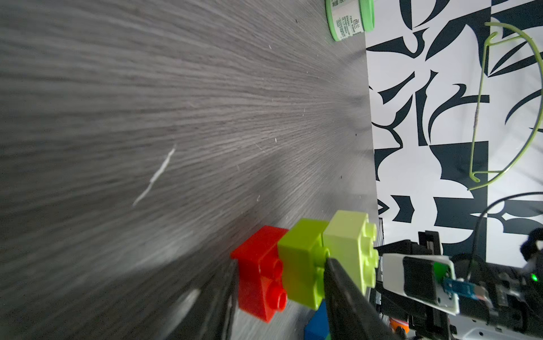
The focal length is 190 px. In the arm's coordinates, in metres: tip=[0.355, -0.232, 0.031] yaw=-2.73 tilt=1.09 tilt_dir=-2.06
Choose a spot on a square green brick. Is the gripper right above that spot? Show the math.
Square green brick: at (304, 254)
Where the gripper would land: (273, 273)
Error right in the picture ≈ 0.000 m
Error up in the picture ≈ 0.012 m
Picture right, in the arm's axes = (cos(yaw), sin(yaw)) = (cos(-2.73), sin(-2.73)) = (-0.916, -0.400)
Picture up, in the arm's axes = (-sin(yaw), cos(yaw)) = (0.400, -0.916)
Move = error right · picture right + error up · picture up = 0.000 · (-0.916, -0.400) + 0.012 · (0.400, -0.916) = (0.005, -0.011) m
Goal = tip + move = (0.355, -0.232) + (0.005, -0.011) = (0.360, -0.243) m
Distance to move = √(0.005² + (-0.011)²) = 0.012 m
Lined up (within 0.02 m)? 0.012 < 0.02, so yes
